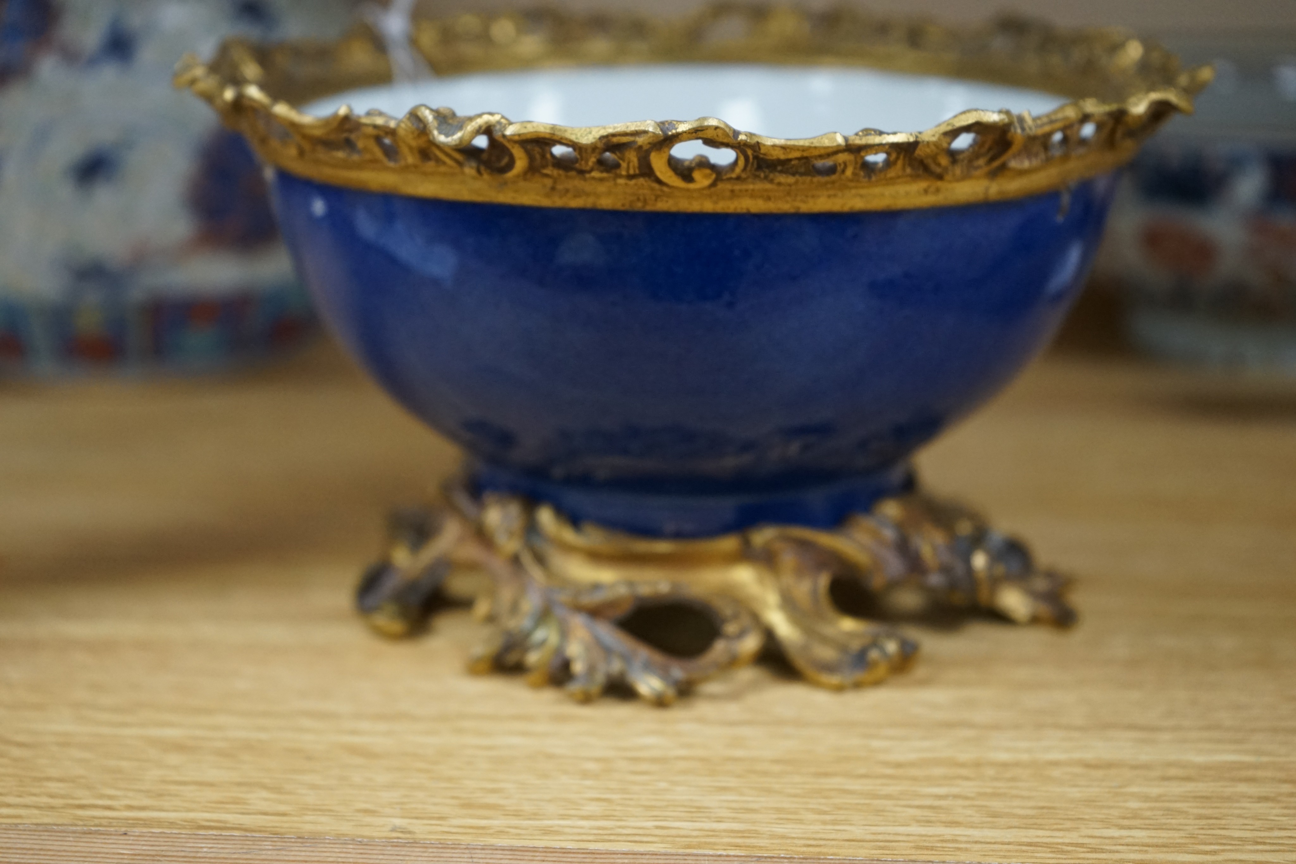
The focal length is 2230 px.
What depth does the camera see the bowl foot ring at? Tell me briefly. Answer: Somewhere near 56.4 cm.
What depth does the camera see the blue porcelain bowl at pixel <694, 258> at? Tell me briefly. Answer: Somewhere near 50.5 cm.
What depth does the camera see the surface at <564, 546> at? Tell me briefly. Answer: Somewhere near 57.2 cm.
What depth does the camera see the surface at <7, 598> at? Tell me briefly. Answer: Somewhere near 60.6 cm.
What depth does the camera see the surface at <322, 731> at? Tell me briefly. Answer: Somewhere near 53.8 cm.
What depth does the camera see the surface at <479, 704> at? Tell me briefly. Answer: Somewhere near 55.2 cm.
